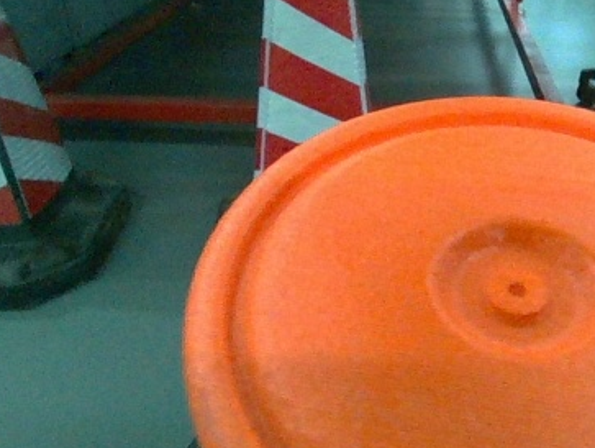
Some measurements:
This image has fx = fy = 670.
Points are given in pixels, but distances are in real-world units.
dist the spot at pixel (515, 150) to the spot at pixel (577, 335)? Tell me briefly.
0.8 in
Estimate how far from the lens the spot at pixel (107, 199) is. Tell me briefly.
About 48.3 in.
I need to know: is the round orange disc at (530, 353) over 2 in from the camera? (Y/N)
Y.
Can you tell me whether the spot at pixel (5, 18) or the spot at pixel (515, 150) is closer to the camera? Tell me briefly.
Closer: the spot at pixel (515, 150)
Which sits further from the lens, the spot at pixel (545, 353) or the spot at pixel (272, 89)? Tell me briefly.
The spot at pixel (272, 89), by depth.
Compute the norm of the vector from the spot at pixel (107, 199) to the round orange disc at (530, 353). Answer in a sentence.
I get 48.0 in.
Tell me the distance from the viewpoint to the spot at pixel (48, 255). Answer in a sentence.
The camera is 42.7 in from the spot at pixel (48, 255).
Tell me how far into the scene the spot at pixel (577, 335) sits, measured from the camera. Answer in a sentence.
It's roughly 2.5 in from the lens.
